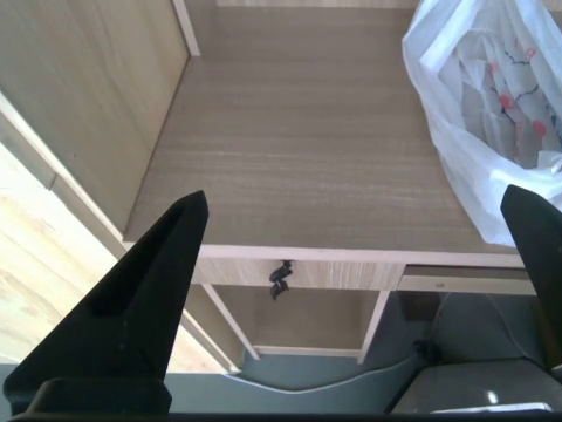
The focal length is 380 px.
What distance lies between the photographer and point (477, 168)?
361 millimetres

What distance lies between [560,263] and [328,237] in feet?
1.018

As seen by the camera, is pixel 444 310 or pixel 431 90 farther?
pixel 444 310

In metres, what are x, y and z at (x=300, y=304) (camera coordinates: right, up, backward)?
(0.051, -0.231, -0.945)

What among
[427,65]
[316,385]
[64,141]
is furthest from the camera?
[316,385]

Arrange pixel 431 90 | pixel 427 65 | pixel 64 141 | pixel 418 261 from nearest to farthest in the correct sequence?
pixel 64 141 < pixel 418 261 < pixel 431 90 < pixel 427 65

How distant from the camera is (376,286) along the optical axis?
1.647ft

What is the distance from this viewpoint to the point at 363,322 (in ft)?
2.697

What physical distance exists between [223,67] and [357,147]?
246 millimetres

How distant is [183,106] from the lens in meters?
0.530

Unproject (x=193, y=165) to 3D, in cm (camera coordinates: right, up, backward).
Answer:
(-10.1, 5.3, -46.9)

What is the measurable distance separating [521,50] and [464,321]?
0.760m

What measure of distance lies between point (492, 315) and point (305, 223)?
0.847 meters

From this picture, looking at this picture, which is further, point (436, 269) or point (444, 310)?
point (444, 310)

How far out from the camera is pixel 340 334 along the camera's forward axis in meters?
0.906

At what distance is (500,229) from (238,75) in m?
0.402

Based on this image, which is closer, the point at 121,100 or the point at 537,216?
the point at 537,216

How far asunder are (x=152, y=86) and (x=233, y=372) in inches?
28.65

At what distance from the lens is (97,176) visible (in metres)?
0.371

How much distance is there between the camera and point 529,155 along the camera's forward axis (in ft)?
1.426

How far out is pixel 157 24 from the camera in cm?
48.5

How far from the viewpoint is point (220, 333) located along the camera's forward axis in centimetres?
79.8

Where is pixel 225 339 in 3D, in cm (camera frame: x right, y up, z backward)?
(-11.5, -27.4, -82.9)
